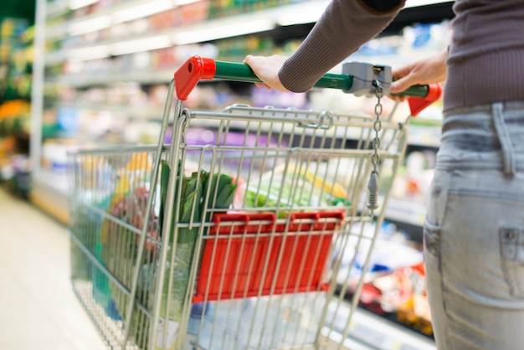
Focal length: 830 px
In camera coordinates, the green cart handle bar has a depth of 133 cm.
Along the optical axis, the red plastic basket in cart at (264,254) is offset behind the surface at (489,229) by 40 cm.
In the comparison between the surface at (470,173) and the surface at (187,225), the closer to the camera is the surface at (470,173).
